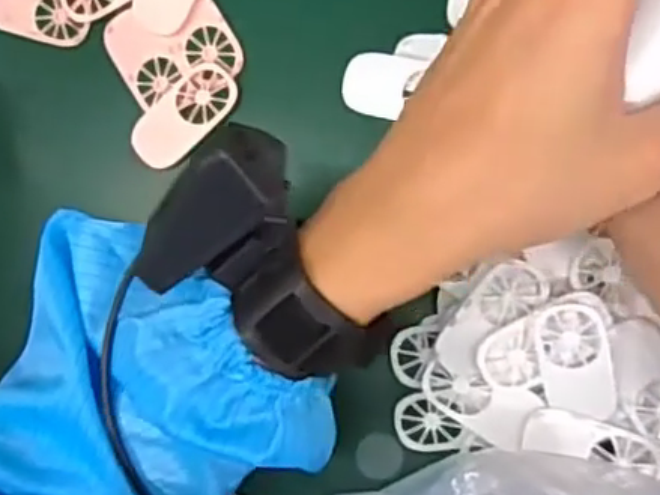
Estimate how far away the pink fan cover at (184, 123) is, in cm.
42.8
